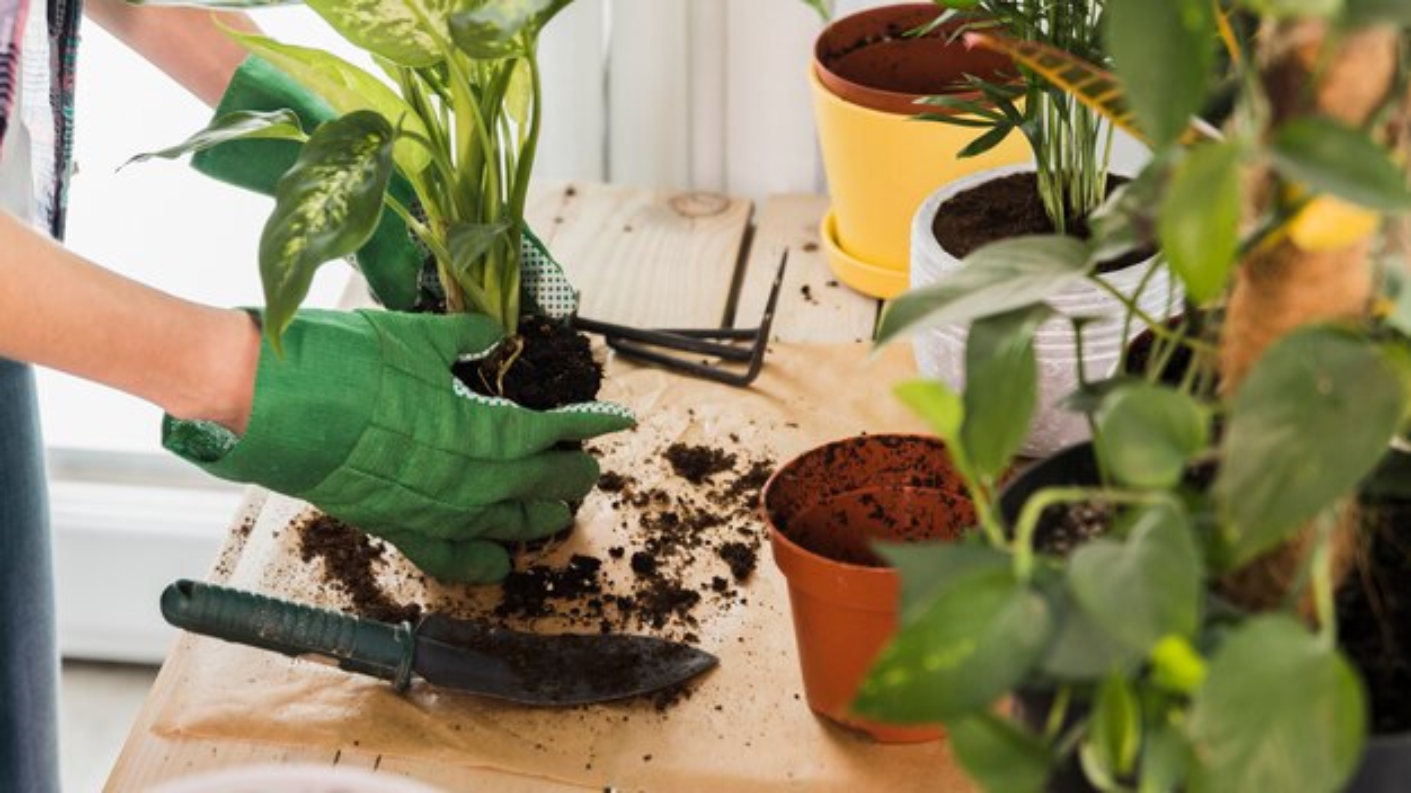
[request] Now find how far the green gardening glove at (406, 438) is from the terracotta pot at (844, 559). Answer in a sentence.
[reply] That's roughly 0.8ft.
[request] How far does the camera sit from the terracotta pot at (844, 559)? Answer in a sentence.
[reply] It's 4.2ft away.
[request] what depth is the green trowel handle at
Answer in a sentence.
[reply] It's about 4.2ft away.
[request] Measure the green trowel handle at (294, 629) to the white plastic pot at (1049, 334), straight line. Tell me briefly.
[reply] Roughly 1.4ft in a straight line.
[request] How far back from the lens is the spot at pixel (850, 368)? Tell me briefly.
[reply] Approximately 5.1ft.
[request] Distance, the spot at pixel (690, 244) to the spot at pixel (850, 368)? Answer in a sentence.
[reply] My estimate is 0.7ft.
